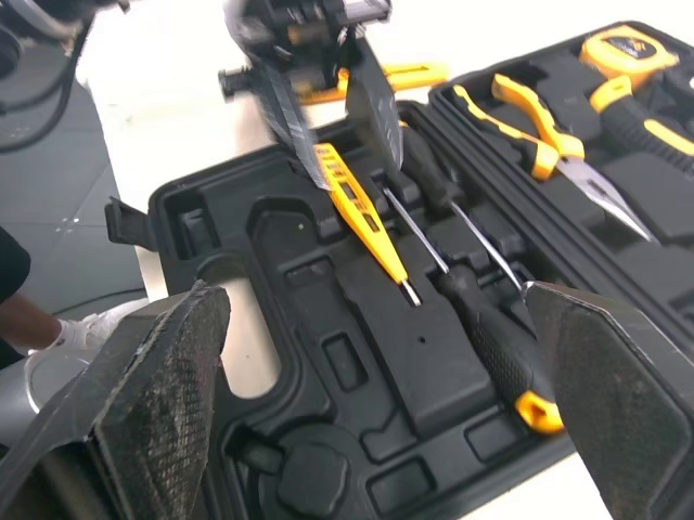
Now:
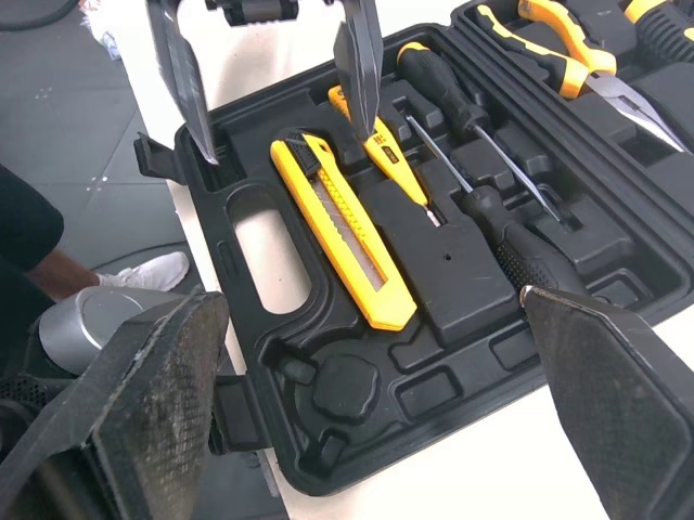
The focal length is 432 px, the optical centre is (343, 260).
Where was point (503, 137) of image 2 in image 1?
[478, 215]
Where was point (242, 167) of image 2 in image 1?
[216, 234]
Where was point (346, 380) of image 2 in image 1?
[314, 473]
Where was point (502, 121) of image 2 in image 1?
[477, 200]
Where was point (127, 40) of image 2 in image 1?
[109, 96]
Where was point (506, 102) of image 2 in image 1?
[481, 181]
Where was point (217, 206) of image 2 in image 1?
[187, 275]
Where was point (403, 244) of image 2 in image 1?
[378, 323]
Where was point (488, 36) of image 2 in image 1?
[463, 116]
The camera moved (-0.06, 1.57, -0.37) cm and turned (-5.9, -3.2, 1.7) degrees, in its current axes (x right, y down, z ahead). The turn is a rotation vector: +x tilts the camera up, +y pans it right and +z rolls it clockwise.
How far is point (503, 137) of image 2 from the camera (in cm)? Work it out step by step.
Match in image 1: (478, 215)
Lens distortion: small
With the camera's turn undone = (478, 215) rotated by (5.9, 3.2, -1.7) degrees = (505, 164)
Shift in y = 164 − 137 = 27 px
Pixels from centre = 164 − 260 = -96 px
Depth = (focal length × move down − pixels from centre × move ahead) / shift = (432 × 1.57 − (-96) × (-0.37)) / 27 = (678.24 − 35.52) / 27 = 642.72 / 27 = 23.8 cm
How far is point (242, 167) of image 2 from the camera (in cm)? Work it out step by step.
Match in image 1: (216, 234)
Lens distortion: small
With the camera's turn undone = (216, 234) rotated by (5.9, 3.2, -1.7) degrees = (239, 193)
Shift in y = 193 − 167 = 26 px
Pixels from centre = 193 − 260 = -67 px
Depth = (focal length × move down − pixels from centre × move ahead) / shift = (432 × 1.57 − (-67) × (-0.37)) / 26 = (678.24 − 24.79) / 26 = 653.45 / 26 = 25.1 cm
